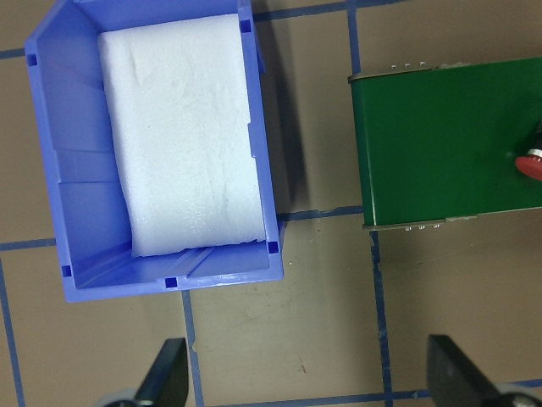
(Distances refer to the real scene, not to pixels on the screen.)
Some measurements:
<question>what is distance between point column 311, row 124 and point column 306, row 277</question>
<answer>7.3 inches</answer>
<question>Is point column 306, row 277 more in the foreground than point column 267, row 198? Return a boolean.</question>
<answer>false</answer>
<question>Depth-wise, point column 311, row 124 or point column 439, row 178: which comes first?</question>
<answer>point column 439, row 178</answer>
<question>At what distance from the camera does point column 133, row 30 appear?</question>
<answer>17.4 inches</answer>
